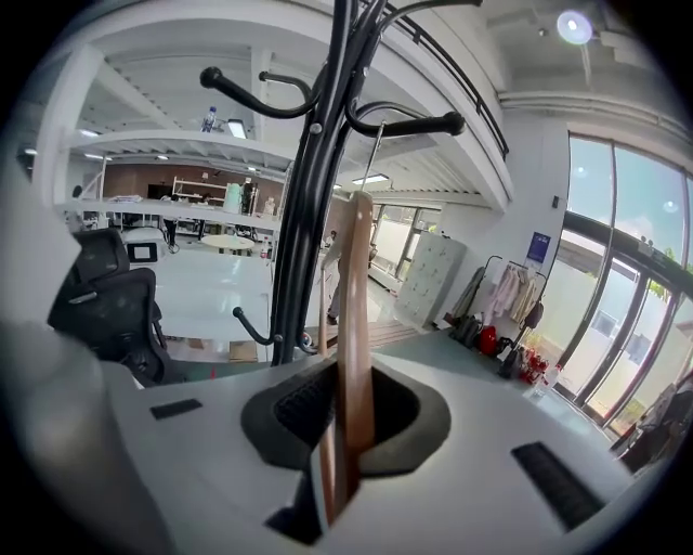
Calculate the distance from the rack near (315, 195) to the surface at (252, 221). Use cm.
92.2 cm

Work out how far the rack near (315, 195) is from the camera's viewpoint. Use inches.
6.4 in

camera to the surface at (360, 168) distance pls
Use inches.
123.1 in

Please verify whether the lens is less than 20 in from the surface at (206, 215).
no

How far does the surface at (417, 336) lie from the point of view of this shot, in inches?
94.7 in

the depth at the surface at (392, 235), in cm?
504.2 cm

